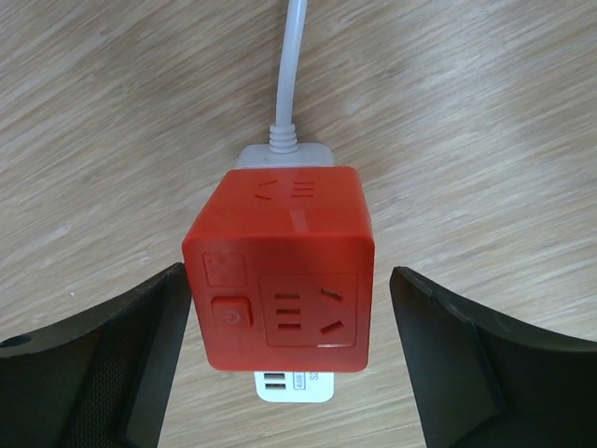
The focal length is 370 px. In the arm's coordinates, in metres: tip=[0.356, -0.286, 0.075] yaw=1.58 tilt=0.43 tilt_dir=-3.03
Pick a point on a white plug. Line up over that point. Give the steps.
White plug: at (276, 386)
Where the gripper would land: (291, 270)
Gap right in the picture ≈ -0.012 m
Gap up in the picture ≈ -0.108 m
Picture right, in the arm's axes = (cos(yaw), sin(yaw)) = (cos(1.58), sin(1.58)) = (-0.009, 1.000)
Picture up, in the arm's axes = (-sin(yaw), cos(yaw)) = (-1.000, -0.009)
Move = gap right × picture right + gap up × picture up = -0.012 × (-0.009, 1.000) + (-0.108) × (-1.000, -0.009) = (0.108, -0.011) m
Goal = tip + move = (0.356, -0.286) + (0.108, -0.011) = (0.464, -0.297) m
Length of the move = √(0.108² + (-0.011)²) = 0.109 m
Lined up before moving (within 0.02 m)? 0.109 ≥ 0.02, so no
